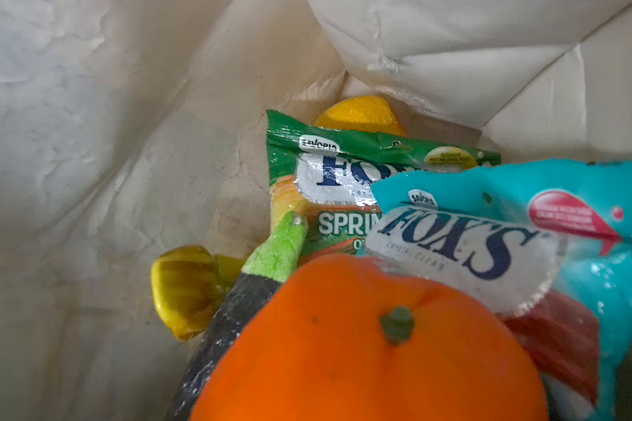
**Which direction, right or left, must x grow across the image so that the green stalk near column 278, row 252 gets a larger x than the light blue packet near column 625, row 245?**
left

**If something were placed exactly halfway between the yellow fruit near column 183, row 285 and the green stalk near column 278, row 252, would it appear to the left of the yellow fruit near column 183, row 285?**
no

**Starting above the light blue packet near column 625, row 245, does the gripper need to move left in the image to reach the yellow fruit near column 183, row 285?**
yes

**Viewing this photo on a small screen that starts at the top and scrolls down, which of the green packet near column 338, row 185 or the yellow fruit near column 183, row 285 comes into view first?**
the green packet

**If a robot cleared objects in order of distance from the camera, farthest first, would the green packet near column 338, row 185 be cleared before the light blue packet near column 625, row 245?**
yes

